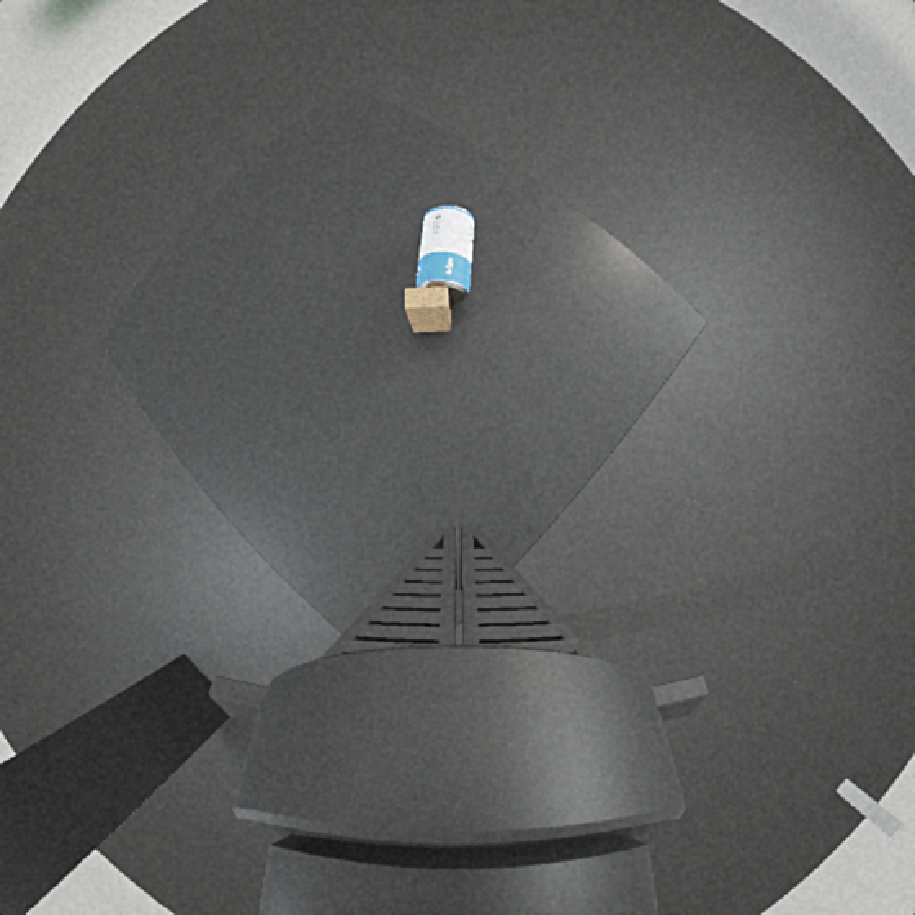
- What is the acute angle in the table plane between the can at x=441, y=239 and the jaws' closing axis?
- About 86 degrees
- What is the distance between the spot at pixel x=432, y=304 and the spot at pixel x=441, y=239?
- About 3.9 inches
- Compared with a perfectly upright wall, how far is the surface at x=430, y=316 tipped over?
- About 0 degrees
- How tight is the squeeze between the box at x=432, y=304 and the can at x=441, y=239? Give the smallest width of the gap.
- About 0.4 inches
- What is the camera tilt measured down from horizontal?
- About 87 degrees
